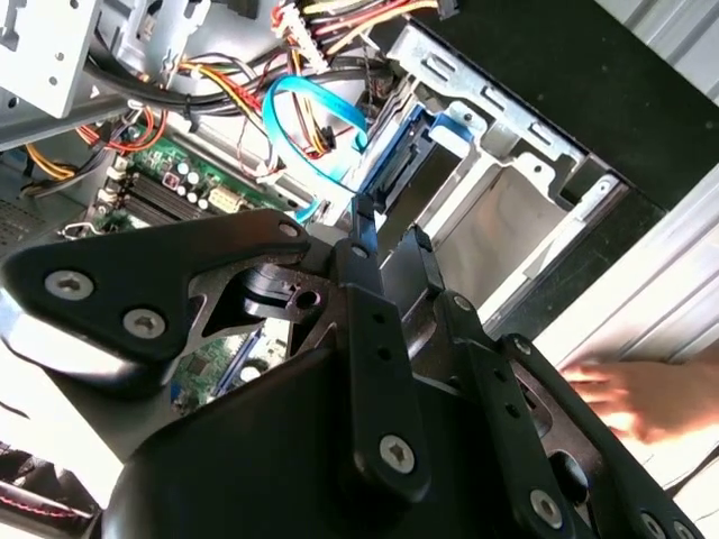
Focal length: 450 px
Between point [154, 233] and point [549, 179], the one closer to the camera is point [154, 233].
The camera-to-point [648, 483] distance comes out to 9 centimetres.
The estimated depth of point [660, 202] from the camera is 16 centimetres.
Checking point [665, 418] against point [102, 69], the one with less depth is point [102, 69].
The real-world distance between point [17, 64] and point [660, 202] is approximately 25 centimetres.
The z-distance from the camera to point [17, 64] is 17 centimetres.
